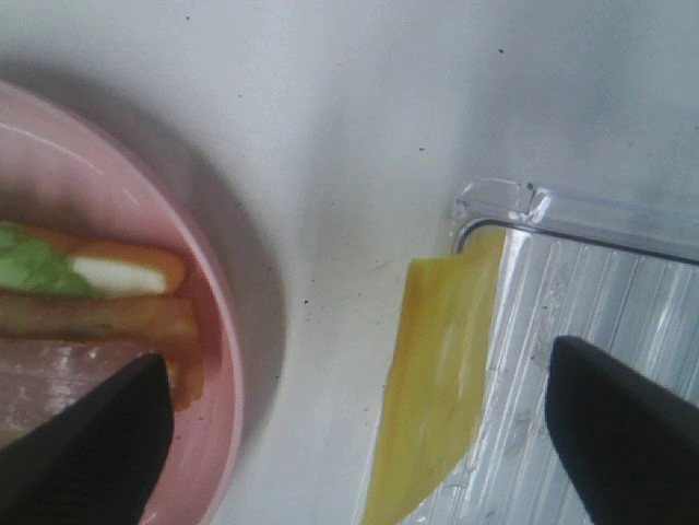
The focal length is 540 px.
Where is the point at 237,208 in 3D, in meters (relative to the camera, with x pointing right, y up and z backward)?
(-0.043, 0.013, -0.211)

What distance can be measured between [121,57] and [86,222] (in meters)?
0.062

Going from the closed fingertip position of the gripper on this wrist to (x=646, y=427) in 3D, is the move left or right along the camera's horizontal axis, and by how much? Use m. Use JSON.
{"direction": "right", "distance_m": 0.045}

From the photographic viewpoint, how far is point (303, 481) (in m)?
0.235

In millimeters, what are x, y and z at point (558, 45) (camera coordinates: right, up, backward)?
(76, 71, -199)

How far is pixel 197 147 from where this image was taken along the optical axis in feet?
0.675

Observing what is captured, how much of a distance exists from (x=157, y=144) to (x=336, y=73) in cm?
7.2

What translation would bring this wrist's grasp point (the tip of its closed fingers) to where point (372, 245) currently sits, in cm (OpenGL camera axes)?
(0.9, 3.0, -9.4)

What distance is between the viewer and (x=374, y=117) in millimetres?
204

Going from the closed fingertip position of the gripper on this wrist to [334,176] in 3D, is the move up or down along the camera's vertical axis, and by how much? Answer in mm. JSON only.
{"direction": "up", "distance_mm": 56}

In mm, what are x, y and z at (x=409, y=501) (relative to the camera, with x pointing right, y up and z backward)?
(19, -83, -177)

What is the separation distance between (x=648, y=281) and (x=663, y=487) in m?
0.157

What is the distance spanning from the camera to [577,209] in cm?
21.2

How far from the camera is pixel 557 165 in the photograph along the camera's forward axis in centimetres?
20.8

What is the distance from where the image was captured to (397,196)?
0.689ft

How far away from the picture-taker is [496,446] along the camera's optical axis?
0.763 feet

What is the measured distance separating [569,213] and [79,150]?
183 millimetres

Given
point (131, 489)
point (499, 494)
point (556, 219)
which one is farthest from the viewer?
point (499, 494)

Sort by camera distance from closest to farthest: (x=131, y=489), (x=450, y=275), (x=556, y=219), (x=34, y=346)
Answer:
(x=131, y=489) < (x=450, y=275) < (x=34, y=346) < (x=556, y=219)

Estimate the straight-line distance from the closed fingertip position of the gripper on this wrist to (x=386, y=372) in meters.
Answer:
0.108

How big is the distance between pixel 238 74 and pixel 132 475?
144mm

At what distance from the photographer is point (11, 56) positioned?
199 millimetres

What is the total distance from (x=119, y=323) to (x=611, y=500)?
154mm

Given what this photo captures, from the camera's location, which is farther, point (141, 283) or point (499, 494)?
point (499, 494)

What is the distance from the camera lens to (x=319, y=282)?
217mm

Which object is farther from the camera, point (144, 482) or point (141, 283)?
point (141, 283)

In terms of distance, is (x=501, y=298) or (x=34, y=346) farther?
(x=501, y=298)
